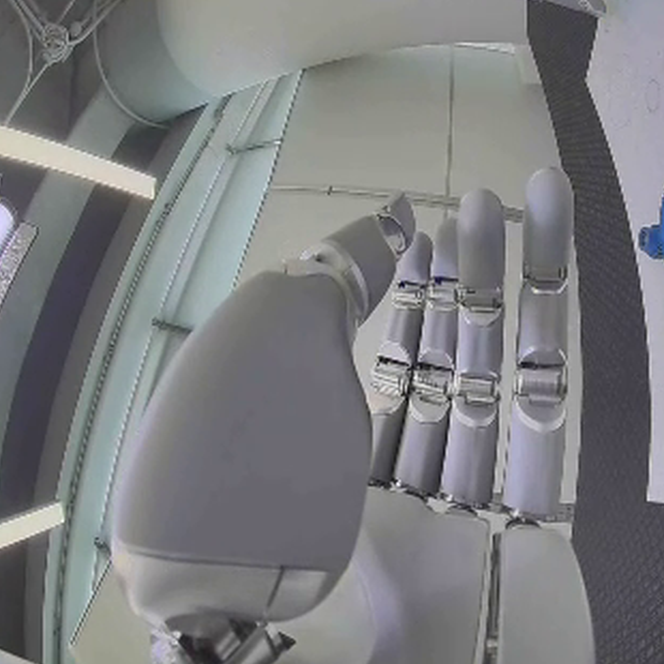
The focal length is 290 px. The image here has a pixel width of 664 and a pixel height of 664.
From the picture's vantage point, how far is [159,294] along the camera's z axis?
182.0 centimetres

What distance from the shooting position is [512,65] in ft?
3.812

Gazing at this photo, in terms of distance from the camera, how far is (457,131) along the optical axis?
1.209 metres

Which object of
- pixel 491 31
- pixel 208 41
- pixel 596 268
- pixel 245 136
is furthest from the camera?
pixel 245 136

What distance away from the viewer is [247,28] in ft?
3.426

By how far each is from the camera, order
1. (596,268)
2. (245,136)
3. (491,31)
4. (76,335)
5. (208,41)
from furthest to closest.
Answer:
1. (245,136)
2. (76,335)
3. (208,41)
4. (491,31)
5. (596,268)

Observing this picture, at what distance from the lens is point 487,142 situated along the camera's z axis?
1.156m

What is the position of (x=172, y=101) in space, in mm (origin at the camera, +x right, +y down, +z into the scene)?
(-1025, -1162, 1472)

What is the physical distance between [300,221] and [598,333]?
1216mm

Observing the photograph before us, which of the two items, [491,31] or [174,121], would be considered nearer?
[491,31]

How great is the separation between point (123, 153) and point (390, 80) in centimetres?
179.3

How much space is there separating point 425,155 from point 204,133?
5.195ft

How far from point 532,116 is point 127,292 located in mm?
2473

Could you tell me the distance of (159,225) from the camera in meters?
1.733

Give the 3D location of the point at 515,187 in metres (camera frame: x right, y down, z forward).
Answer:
(0.809, -0.507, 1.075)

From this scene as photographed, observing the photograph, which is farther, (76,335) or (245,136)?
(245,136)

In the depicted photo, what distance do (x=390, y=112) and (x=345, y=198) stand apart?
1.614 ft

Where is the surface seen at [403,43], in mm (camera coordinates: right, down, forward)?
(303, -982, 985)

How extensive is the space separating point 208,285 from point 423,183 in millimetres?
1352

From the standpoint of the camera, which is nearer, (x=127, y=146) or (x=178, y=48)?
(x=178, y=48)

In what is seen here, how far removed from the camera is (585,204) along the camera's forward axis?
0.292 metres

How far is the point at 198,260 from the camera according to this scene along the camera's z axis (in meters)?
1.885

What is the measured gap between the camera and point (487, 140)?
1.158 m
